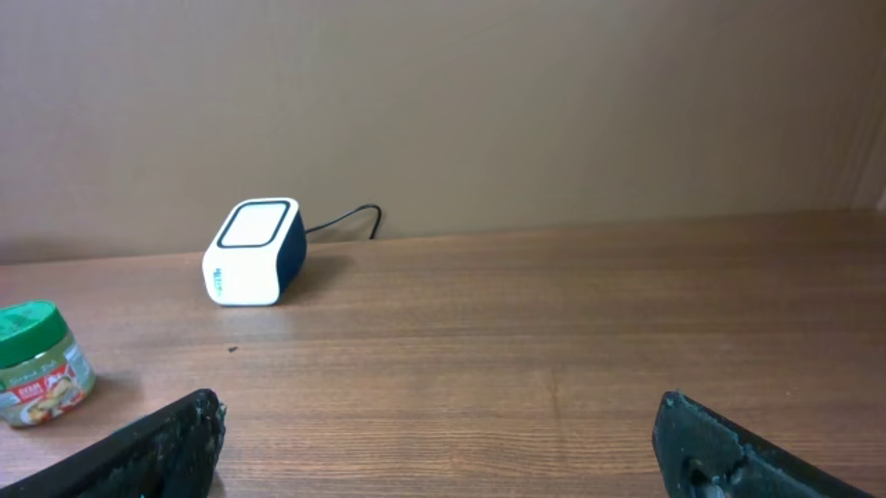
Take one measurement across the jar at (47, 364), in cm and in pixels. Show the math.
Physical size ≈ 9.6 cm
Edge pixels: (47, 302), (47, 419)
Apparent size = 419 - 302 = 117 px
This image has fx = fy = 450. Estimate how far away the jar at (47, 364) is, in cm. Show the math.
Distance = focal length × physical size / apparent size = 450 × 9.6 / 117 = 36.9 cm
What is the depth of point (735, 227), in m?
0.58
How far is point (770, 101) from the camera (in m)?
0.55
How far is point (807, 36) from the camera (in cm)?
51.8
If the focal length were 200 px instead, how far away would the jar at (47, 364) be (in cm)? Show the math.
Distance = focal length × physical size / apparent size = 200 × 9.6 / 117 = 16.4 cm
